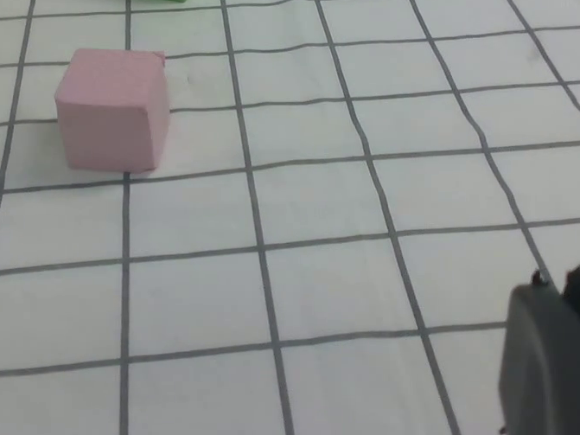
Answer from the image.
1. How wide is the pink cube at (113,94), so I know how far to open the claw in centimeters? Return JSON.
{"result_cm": 4.3}
